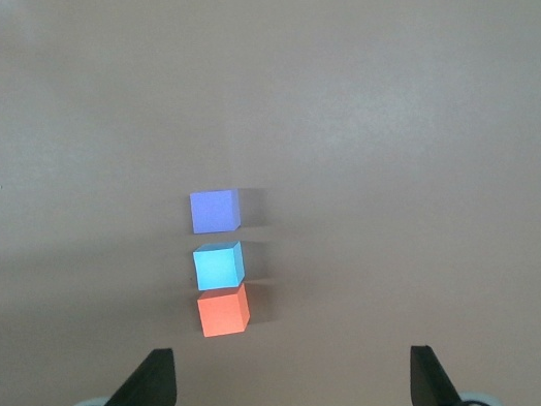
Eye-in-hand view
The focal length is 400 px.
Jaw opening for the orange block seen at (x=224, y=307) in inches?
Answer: 2.8 inches
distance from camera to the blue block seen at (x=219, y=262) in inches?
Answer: 24.0 inches
